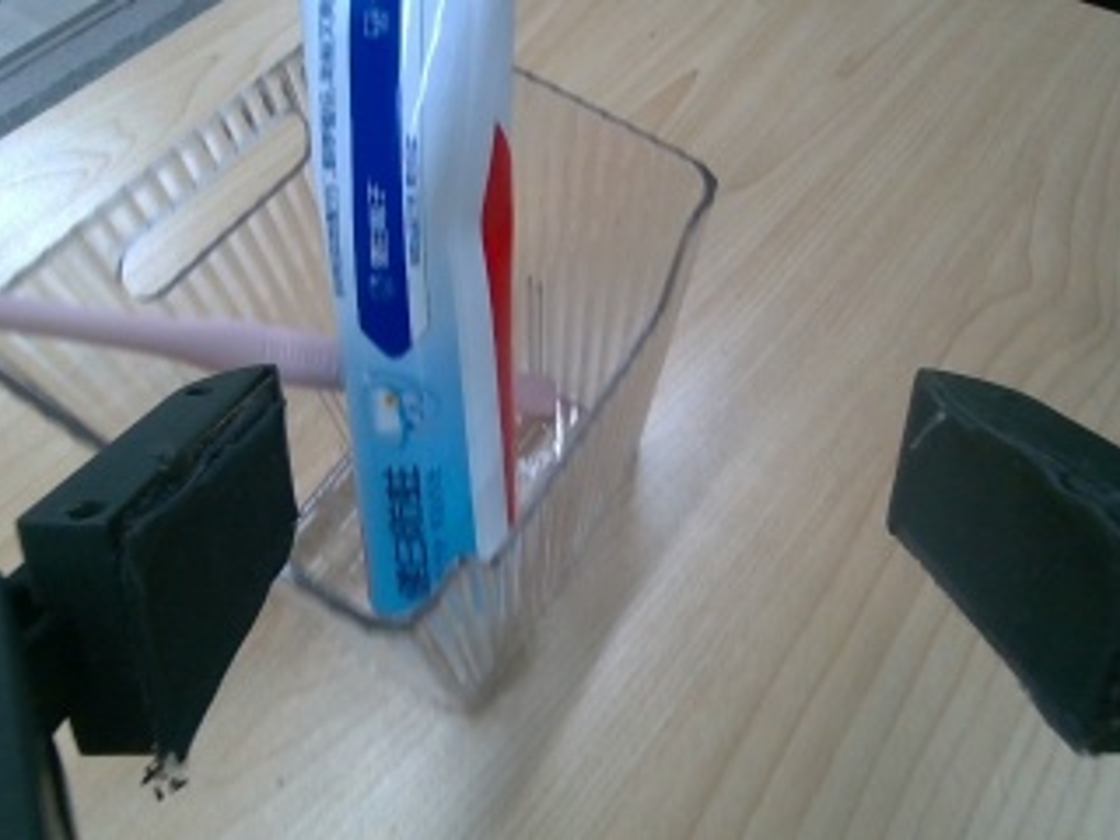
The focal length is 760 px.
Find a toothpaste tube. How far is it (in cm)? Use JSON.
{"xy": [404, 57], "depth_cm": 13.5}
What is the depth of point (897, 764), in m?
0.192
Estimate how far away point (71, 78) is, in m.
1.284
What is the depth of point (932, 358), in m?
0.256
